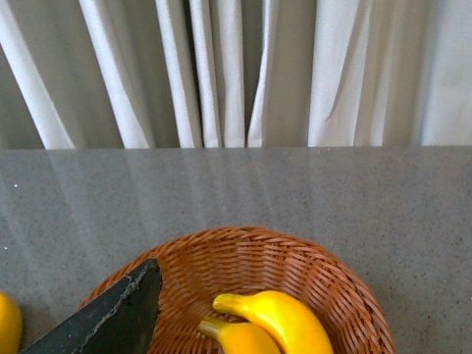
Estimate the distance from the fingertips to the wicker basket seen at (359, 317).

Looks like 21.6 centimeters.

